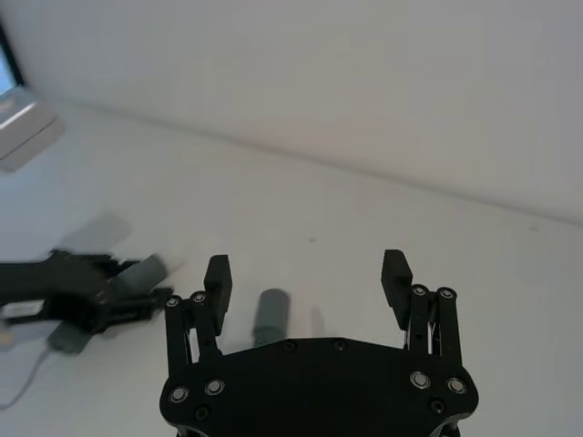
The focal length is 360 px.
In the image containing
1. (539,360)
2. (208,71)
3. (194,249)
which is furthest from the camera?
(208,71)

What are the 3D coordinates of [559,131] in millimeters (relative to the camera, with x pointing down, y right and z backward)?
(-87, 266, -353)

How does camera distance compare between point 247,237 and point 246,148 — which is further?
point 246,148

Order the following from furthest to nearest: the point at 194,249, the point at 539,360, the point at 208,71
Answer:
the point at 208,71
the point at 194,249
the point at 539,360

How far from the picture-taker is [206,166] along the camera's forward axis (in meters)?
0.470

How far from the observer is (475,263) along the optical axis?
35.5 cm

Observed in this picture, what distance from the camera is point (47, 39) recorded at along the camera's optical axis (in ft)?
1.600

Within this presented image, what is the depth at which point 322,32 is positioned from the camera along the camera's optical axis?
1.205 ft

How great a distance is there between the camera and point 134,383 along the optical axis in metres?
0.252

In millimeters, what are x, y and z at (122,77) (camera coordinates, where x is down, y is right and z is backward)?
(-193, -234, -488)

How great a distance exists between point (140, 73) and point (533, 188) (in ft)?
1.657

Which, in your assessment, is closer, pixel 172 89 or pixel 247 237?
pixel 247 237

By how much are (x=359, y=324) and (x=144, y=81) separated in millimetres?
417

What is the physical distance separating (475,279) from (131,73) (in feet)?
1.595

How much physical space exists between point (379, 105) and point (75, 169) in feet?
1.257

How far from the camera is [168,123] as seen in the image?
1.685ft

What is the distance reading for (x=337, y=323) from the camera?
297 millimetres

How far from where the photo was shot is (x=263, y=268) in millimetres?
340

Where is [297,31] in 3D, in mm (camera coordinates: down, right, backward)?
(-197, 5, -374)

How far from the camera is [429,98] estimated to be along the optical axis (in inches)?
14.73

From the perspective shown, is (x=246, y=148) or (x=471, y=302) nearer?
(x=471, y=302)

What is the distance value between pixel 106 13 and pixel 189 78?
12.4 cm

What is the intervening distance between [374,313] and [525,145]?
0.245 metres
